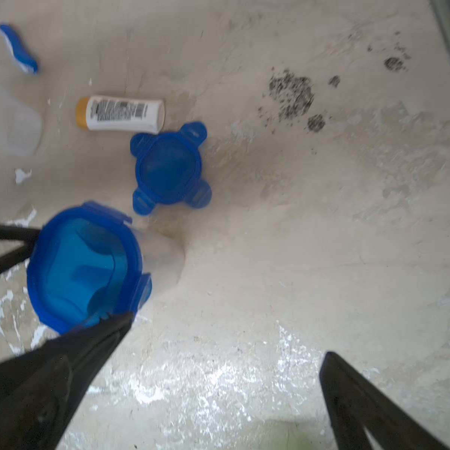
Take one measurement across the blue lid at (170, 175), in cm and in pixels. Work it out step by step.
Actual size: about 8.5 cm
Edges: (167, 132), (172, 203)
Size in the image = sqrt((172 - 167)^2 + (203 - 132)^2) = 71 px
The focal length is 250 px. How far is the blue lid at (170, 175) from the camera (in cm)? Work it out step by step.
Distance = focal length * actual size / size in the image = 250 * 8.5 / 71 = 29.9 cm
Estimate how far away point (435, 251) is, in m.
0.25
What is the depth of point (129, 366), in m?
0.31
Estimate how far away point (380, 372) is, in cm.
24.9
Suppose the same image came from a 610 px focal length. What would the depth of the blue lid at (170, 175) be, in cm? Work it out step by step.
Distance = focal length * actual size / size in the image = 610 * 8.5 / 71 = 73.0 cm
